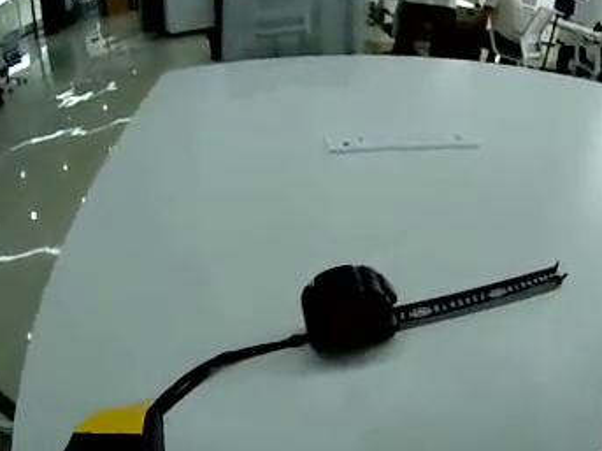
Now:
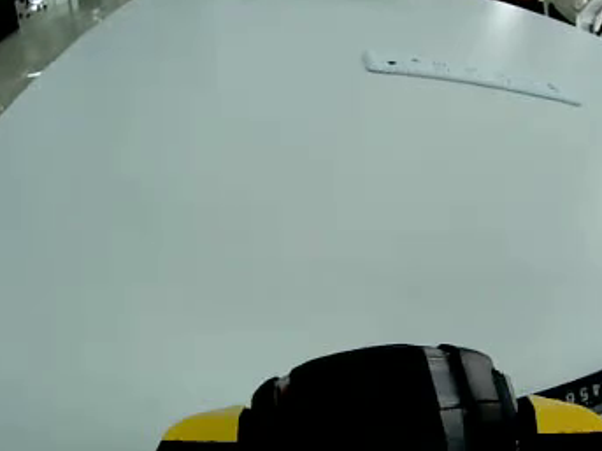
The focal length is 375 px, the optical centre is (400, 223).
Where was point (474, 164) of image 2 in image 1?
[395, 201]
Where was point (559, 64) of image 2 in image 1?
[470, 113]
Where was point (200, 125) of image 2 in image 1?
[243, 199]
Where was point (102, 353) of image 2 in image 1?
[223, 307]
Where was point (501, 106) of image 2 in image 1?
[416, 161]
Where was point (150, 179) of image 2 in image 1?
[224, 230]
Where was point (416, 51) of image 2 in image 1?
[366, 129]
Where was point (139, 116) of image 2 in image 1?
[202, 196]
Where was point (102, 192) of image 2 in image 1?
[198, 239]
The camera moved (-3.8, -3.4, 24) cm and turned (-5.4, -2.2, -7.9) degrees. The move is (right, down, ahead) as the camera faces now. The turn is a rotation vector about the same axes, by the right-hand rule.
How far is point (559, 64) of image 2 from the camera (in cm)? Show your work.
Same point in image 1: (470, 113)
Lens distortion: too large to triangulate
Estimated depth ≈ 54.6 cm
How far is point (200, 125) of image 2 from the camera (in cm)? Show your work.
Same point in image 1: (243, 199)
Lens distortion: too large to triangulate
Estimated depth ≈ 25.2 cm
